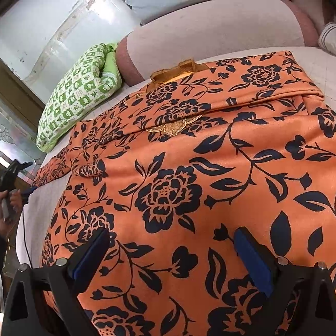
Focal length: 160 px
(1) What's the camera depth reading for pixel (195, 283)?
Solution: 0.092 m.
(2) What's the spatial distance between pixel (204, 109) and pixel (195, 283)?
Solution: 0.206 m.
(3) What's the range from the camera to pixel (119, 87)?
Solution: 0.540 m.
(4) How far does pixel (116, 293) lie from the point of view of this shot?
Solution: 0.102 m.
